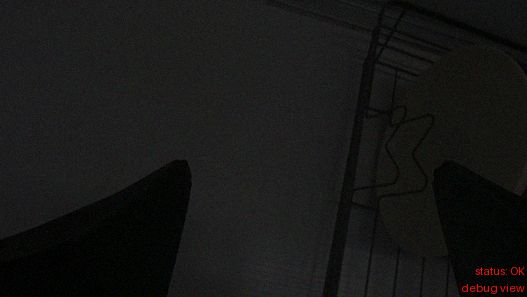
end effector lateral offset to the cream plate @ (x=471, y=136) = 13.7 centimeters to the right
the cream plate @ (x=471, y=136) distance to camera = 36.4 centimeters
